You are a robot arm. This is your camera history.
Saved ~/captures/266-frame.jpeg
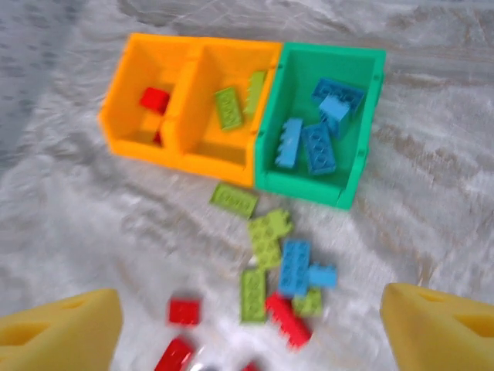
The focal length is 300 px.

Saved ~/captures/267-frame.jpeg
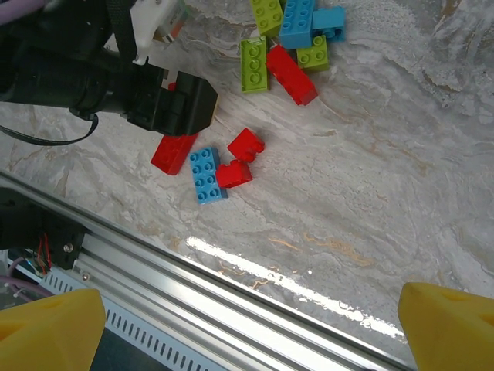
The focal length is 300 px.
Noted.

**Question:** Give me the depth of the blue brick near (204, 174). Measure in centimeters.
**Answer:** 36.0

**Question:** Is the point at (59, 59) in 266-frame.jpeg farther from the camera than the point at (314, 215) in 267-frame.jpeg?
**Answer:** Yes.

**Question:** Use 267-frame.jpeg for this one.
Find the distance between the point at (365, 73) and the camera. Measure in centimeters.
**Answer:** 32.0

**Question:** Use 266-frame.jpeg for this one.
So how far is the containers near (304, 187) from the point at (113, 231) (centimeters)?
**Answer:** 30.9

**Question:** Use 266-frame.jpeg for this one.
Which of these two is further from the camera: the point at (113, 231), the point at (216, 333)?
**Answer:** point at (113, 231)

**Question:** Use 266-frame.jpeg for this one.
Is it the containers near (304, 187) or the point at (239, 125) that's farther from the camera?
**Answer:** point at (239, 125)

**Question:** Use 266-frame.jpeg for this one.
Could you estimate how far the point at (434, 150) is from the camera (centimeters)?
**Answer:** 36.9

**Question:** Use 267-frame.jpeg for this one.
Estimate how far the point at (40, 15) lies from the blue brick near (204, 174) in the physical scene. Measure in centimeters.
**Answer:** 21.4

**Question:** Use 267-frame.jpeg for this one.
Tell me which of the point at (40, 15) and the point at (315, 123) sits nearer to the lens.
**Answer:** point at (40, 15)

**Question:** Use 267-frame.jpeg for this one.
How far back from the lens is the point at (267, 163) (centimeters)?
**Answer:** 35.4

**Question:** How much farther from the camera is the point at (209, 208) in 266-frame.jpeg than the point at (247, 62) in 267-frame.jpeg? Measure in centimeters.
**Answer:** 8.0

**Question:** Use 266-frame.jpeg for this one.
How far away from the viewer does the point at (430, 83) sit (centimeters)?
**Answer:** 38.9

